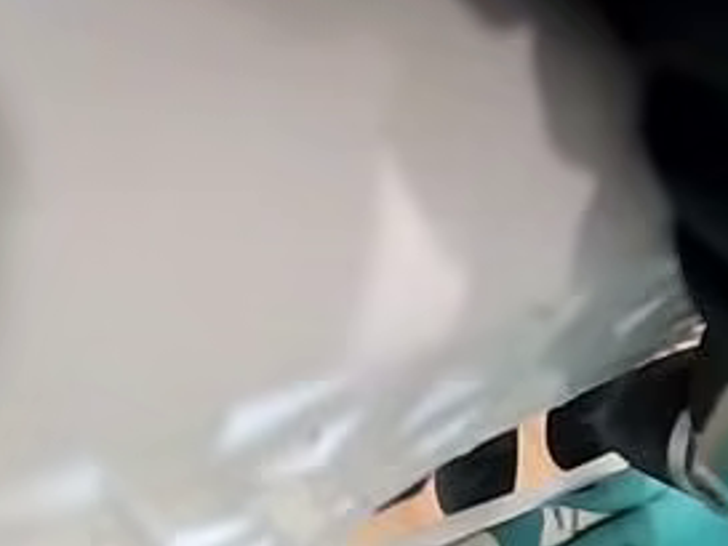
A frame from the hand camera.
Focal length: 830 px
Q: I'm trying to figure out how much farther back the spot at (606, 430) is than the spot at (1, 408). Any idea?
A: 4.5 centimetres
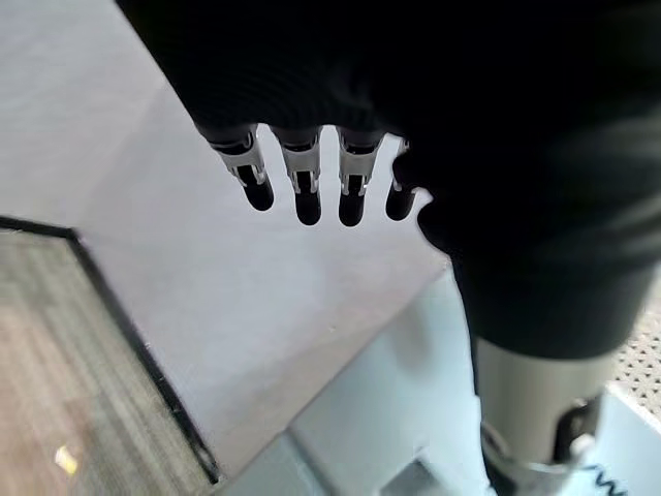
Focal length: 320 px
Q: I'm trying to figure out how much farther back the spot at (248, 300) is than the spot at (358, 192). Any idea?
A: 64.4 centimetres
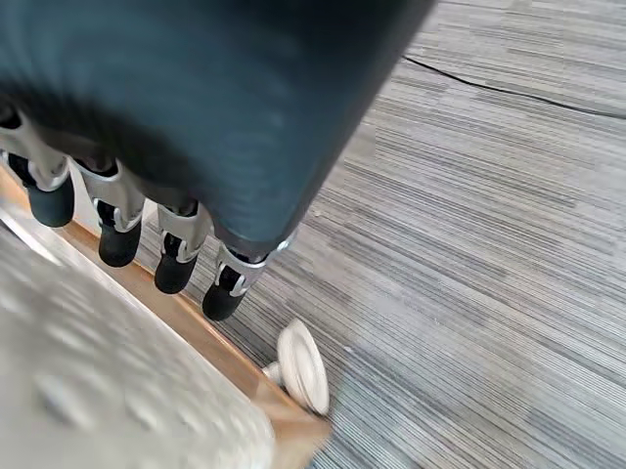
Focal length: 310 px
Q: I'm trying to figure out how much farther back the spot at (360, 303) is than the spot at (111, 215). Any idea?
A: 50.6 centimetres
